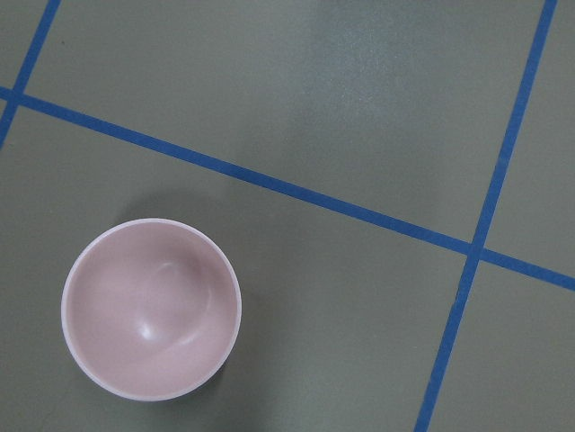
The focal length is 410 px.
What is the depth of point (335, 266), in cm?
34.0
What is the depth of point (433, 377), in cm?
33.4
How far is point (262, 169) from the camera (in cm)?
34.5
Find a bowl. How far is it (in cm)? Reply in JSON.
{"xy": [153, 301], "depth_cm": 32.6}
